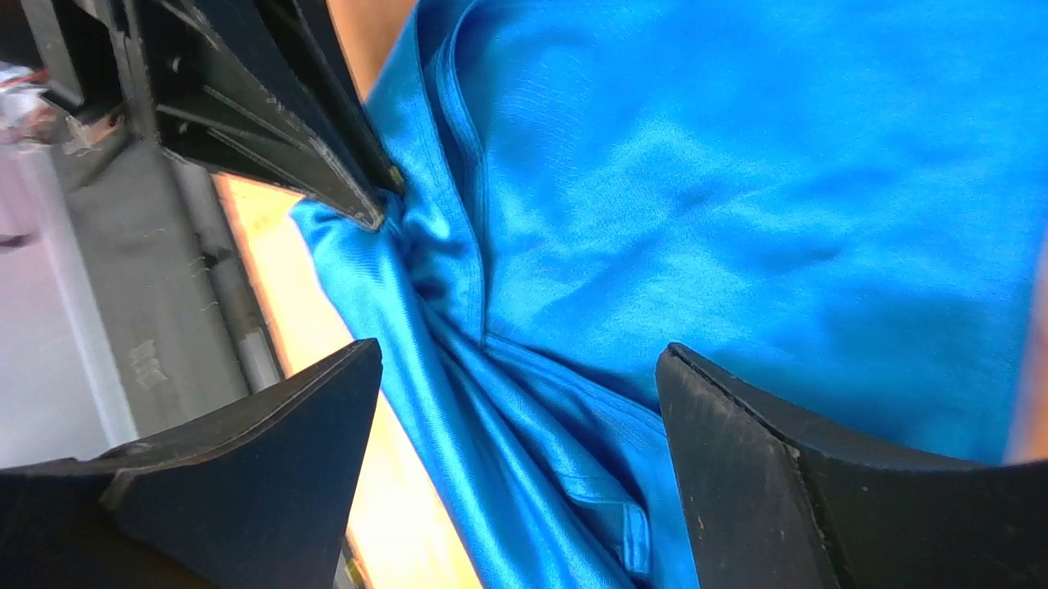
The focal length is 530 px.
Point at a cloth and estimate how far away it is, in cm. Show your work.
Pixel: (729, 177)
Endpoints: (327, 294), (1030, 294)
Apparent size = 1030 - 327 = 703 px
True size ≈ 23.2 cm
Depth = focal length × true size / apparent size = 530 × 23.2 / 703 = 17.5 cm
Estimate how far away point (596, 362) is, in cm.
18.9
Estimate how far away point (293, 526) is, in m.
0.096
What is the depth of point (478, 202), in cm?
20.4
